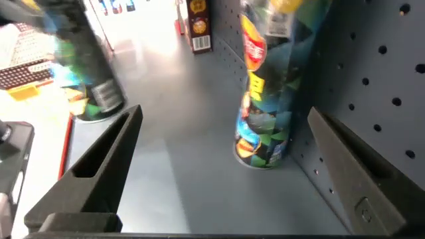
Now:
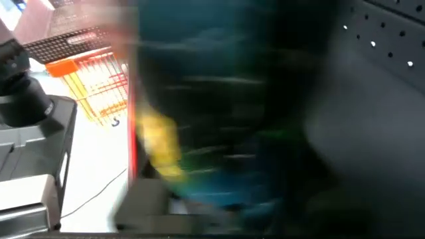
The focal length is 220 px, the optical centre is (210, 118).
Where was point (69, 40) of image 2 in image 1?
[30, 68]
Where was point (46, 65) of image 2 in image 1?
[8, 91]
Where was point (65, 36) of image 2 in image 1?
[26, 65]
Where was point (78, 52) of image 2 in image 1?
[39, 78]
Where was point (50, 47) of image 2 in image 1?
[12, 75]
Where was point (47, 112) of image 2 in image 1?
[4, 138]
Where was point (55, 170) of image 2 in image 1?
[8, 189]
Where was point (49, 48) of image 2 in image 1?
[11, 75]
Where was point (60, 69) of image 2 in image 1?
[22, 94]
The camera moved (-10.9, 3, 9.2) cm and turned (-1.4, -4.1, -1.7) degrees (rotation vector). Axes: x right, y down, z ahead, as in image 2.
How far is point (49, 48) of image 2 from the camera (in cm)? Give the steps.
Same point in image 1: (11, 75)
Lens distortion: small
With the camera's turn undone = (11, 75) rotated by (1.4, 4.1, 1.7) degrees = (38, 67)
Disparity in y = 67 - 48 = 19 px
Pixels from centre = 67 - 118 = -51 px
Depth = (focal length * move down - pixels from centre * move ahead) / disparity = (220 * 3 - (-51) * 9.2) / 19 = (660 - (-469.2)) / 19 = 1129.2 / 19 = 59.4 cm
